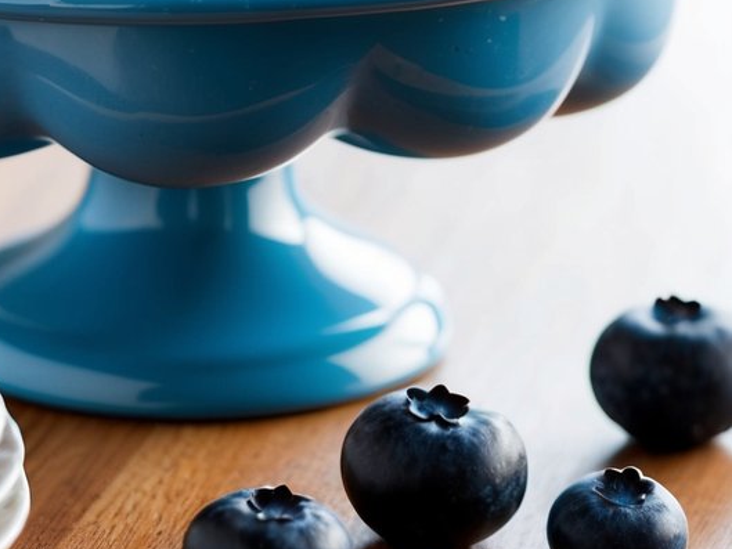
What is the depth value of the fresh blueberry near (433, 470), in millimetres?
515 mm from the camera.
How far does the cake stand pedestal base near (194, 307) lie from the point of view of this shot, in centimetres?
Somewhere near 58.2 cm.
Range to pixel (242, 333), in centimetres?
I'd say 57.7 cm.
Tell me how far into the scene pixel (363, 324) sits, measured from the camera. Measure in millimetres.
It's roughly 582 mm from the lens.
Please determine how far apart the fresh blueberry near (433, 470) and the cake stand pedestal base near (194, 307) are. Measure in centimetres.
approx 7.5 cm
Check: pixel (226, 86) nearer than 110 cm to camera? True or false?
true
